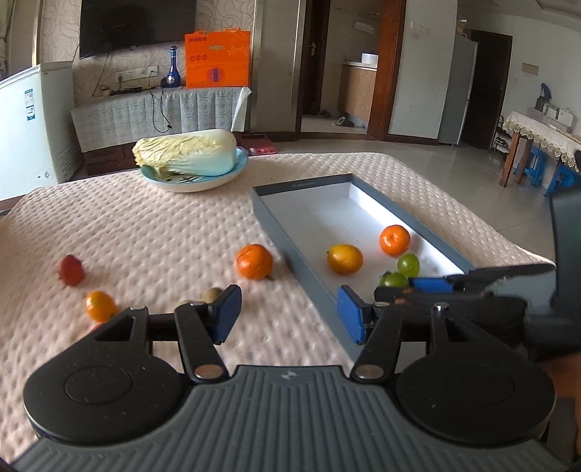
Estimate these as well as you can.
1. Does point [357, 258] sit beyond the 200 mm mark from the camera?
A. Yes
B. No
A
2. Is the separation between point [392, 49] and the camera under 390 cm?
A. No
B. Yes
B
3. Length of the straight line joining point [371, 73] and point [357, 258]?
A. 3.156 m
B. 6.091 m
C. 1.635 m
A
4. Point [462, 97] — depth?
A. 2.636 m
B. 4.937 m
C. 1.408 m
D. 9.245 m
A
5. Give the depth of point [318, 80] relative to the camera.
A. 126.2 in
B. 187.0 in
A
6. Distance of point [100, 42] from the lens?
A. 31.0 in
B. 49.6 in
B
